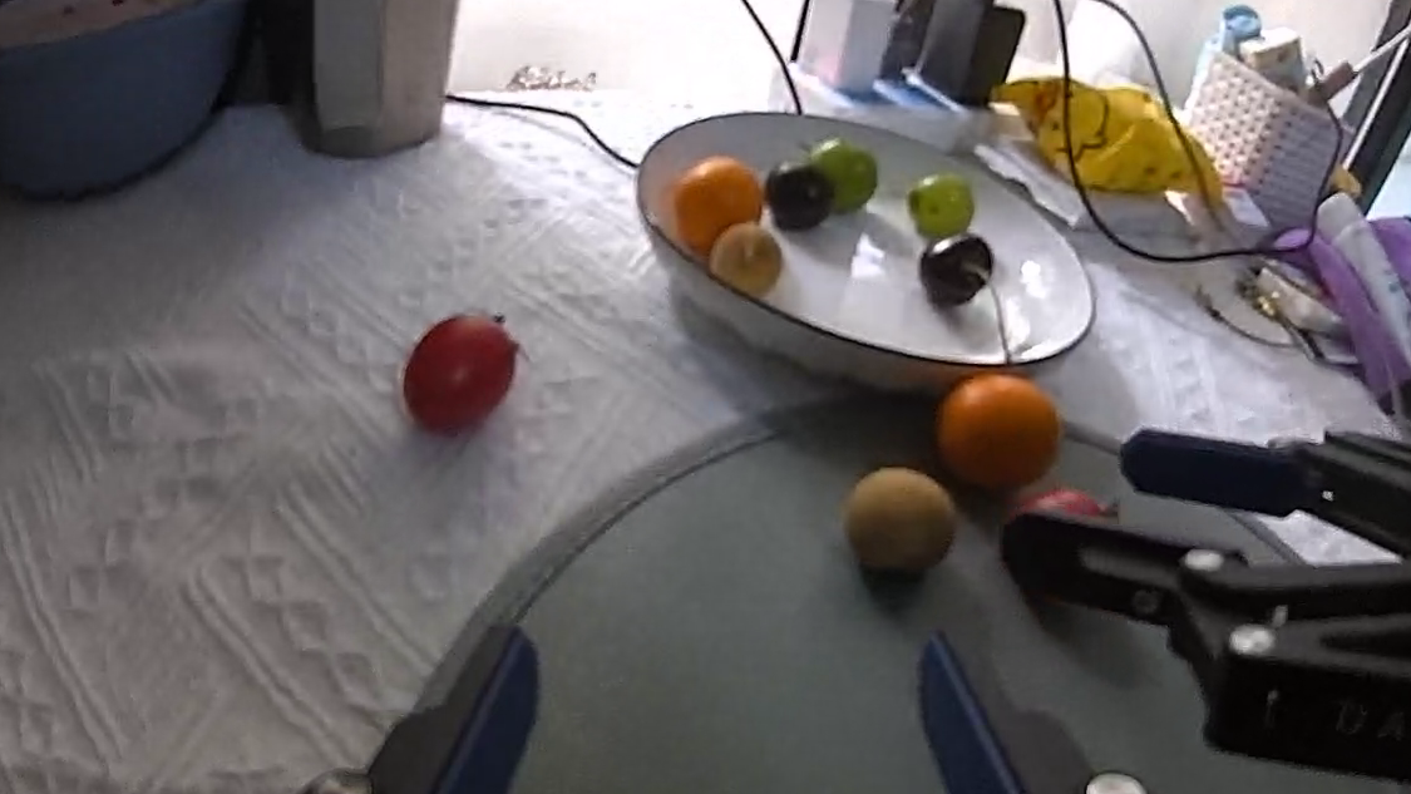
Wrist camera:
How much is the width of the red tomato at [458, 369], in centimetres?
3.2 centimetres.
